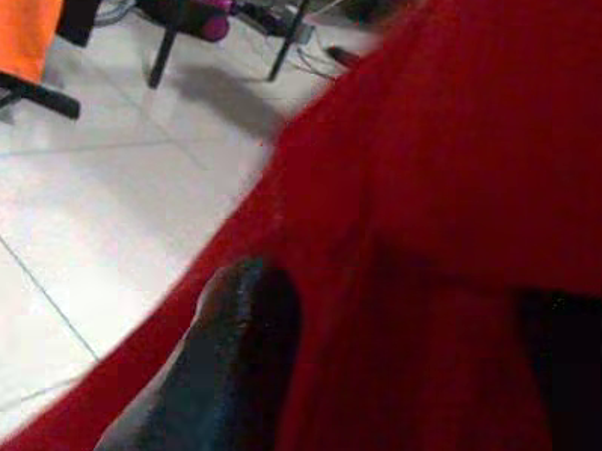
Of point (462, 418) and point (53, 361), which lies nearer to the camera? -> point (462, 418)
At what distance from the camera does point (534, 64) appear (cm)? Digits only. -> 6.7
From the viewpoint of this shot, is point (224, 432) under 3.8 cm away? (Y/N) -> N.
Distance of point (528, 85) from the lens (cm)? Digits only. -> 6.8
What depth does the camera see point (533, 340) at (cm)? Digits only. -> 8.6
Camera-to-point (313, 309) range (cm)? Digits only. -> 10.1
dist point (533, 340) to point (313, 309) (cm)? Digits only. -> 3.5
